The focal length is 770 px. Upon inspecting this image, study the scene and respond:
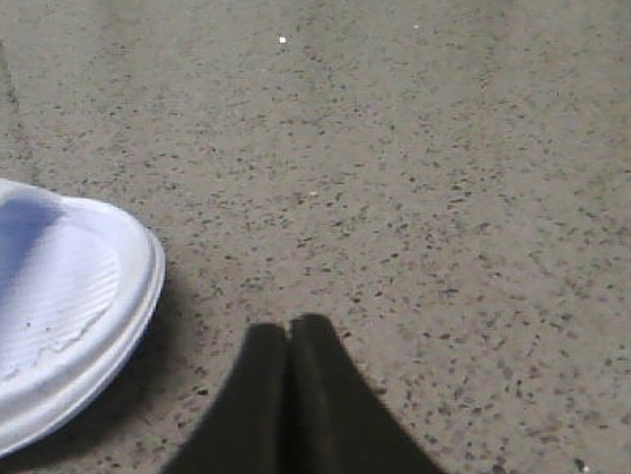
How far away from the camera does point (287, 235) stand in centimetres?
25.9

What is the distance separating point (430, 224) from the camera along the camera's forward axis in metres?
0.257

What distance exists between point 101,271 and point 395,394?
3.43 inches

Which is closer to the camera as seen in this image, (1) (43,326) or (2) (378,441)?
(2) (378,441)

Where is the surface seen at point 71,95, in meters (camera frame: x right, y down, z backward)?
(-0.121, -0.070, -0.373)

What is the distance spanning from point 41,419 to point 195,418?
37 millimetres

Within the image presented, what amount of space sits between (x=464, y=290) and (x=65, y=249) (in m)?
0.120

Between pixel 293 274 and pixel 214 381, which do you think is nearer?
pixel 214 381

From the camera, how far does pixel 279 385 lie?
94 millimetres

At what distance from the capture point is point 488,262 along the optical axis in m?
0.238

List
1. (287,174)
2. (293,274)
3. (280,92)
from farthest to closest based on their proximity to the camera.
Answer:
1. (280,92)
2. (287,174)
3. (293,274)

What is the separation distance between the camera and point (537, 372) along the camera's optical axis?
0.657 feet

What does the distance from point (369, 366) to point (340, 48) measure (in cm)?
23.0

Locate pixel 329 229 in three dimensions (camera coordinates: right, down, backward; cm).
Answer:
(0.5, -0.3, -26.0)

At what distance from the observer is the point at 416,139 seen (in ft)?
1.003

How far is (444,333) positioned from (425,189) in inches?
2.91

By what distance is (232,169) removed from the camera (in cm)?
29.9

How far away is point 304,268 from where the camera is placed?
0.798ft

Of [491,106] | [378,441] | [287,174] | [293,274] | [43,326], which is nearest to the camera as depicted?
[378,441]

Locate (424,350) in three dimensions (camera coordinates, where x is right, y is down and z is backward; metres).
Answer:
(0.029, 0.030, -0.210)

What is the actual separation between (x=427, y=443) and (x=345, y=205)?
0.344 ft

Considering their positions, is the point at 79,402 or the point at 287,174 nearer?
the point at 79,402

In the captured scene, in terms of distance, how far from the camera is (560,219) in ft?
0.831
